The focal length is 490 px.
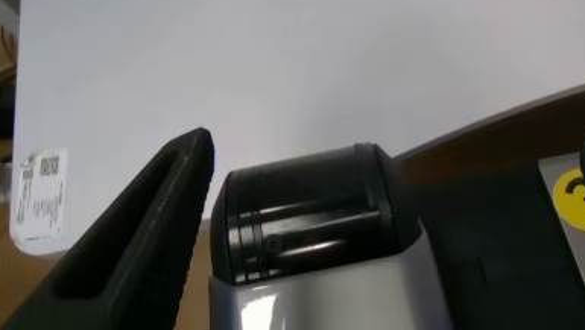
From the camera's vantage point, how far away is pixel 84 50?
479 millimetres

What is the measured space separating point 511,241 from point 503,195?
33 millimetres

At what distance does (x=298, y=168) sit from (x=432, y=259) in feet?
0.218

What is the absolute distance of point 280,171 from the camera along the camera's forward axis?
0.208 m

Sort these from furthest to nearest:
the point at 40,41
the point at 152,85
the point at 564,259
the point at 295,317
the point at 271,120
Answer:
the point at 40,41 > the point at 152,85 > the point at 271,120 > the point at 564,259 > the point at 295,317

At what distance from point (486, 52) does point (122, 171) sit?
1.070 ft

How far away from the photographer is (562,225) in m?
0.308

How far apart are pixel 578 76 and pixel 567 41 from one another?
1.43 inches

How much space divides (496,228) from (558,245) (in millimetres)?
42

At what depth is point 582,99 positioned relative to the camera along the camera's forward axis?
392 mm

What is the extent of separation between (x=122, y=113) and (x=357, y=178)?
0.308 meters

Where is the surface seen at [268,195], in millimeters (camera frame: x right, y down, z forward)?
(-9, 12, 199)

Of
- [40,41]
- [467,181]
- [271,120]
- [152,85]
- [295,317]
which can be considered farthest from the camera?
[40,41]

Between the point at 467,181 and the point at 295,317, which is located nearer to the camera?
the point at 295,317

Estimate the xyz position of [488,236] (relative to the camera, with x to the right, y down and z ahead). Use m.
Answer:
(0.132, 0.048, 0.318)

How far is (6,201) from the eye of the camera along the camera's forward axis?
111.6 centimetres

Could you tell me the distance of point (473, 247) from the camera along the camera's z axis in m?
0.317

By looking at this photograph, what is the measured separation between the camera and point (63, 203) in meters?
0.419

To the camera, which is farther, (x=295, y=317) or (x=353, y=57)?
(x=353, y=57)

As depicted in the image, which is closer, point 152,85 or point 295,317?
point 295,317

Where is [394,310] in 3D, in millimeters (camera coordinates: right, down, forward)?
(38, 54, 177)

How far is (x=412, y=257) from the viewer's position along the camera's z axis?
18.6 centimetres

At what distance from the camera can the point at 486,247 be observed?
0.315 m
